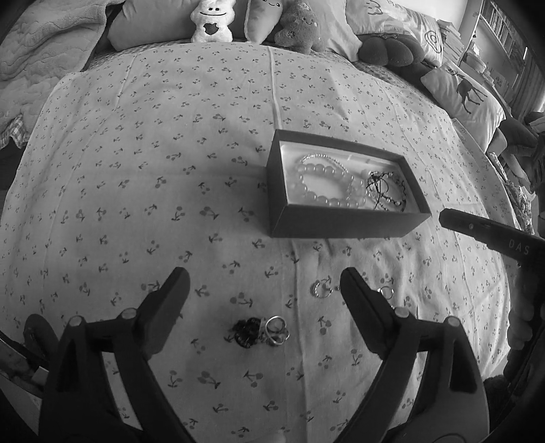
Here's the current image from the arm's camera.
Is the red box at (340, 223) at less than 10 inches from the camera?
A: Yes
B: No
A

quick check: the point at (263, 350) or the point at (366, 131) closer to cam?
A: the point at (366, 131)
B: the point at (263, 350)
B

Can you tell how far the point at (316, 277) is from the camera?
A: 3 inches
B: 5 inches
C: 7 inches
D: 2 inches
C

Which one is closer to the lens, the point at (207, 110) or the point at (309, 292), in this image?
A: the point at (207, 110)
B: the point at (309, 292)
B

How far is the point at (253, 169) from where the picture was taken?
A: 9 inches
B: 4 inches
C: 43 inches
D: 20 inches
A

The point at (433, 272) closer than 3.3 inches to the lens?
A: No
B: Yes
A

